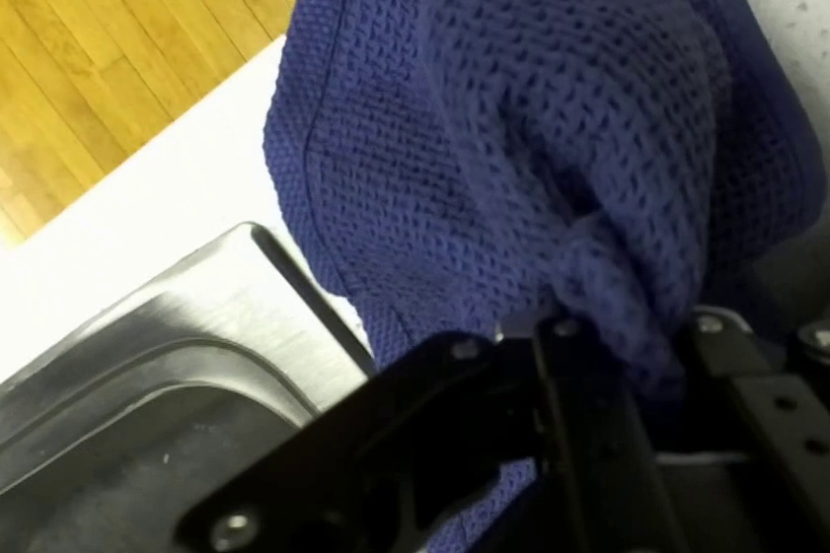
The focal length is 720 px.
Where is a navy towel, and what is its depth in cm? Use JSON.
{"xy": [543, 145], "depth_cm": 14.3}
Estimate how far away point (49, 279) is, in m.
0.291
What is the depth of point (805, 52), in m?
0.210
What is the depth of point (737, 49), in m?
0.191
